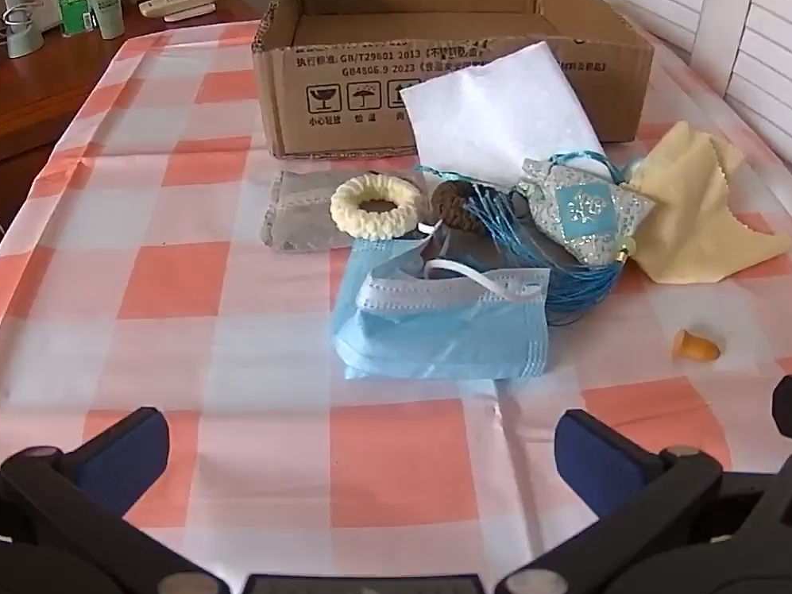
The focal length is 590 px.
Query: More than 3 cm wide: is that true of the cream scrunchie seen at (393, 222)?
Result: yes
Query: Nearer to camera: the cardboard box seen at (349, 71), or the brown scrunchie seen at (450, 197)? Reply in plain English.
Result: Looking at the cardboard box seen at (349, 71) and the brown scrunchie seen at (450, 197), the camera sits closer to the brown scrunchie.
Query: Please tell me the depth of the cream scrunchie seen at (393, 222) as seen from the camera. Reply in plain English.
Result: The image puts the cream scrunchie seen at (393, 222) at a depth of 29.0 cm.
